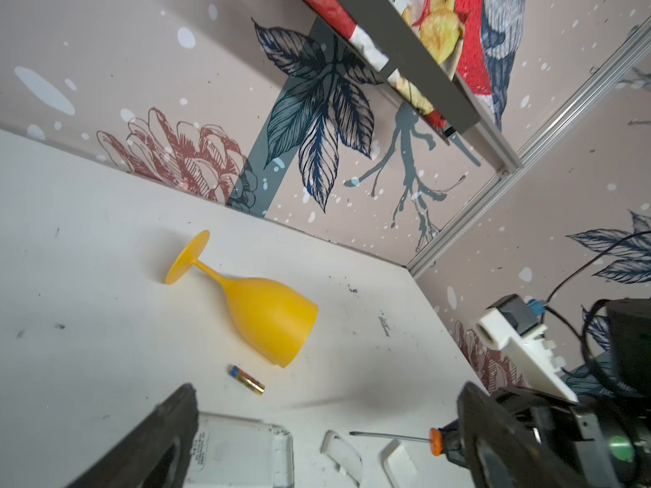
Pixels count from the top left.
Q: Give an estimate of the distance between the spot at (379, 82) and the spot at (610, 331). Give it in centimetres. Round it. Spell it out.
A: Forty-eight centimetres.
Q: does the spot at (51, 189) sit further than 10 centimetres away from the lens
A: Yep.
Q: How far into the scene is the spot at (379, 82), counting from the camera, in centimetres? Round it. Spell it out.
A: Fifty-two centimetres.
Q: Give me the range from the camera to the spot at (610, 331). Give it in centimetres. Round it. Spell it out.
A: Twenty-four centimetres.
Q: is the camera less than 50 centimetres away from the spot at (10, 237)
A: Yep.
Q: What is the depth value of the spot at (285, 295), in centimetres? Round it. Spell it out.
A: Thirty-four centimetres.
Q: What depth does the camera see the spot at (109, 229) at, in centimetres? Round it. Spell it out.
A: Thirty-four centimetres.
